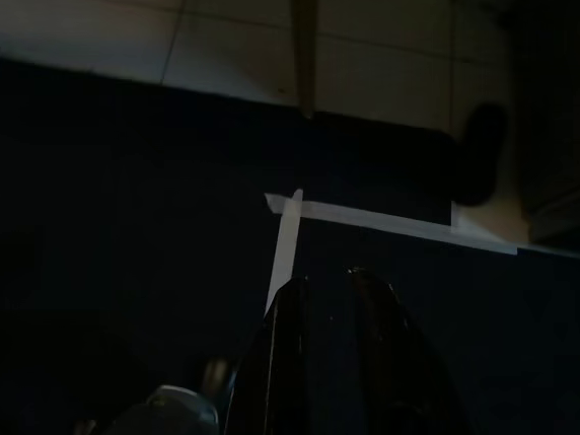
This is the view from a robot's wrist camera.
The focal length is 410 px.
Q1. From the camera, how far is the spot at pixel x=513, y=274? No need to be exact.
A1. Roughly 0.67 meters.

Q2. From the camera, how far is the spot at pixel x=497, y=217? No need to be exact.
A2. Roughly 0.70 meters.

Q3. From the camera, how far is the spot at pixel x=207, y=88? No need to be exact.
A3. Roughly 0.76 meters.

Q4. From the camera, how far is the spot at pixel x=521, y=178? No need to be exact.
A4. Roughly 0.72 meters.

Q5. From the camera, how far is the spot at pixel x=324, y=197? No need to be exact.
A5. Roughly 0.70 meters.

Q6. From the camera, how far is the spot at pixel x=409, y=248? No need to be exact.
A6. Roughly 0.68 meters.

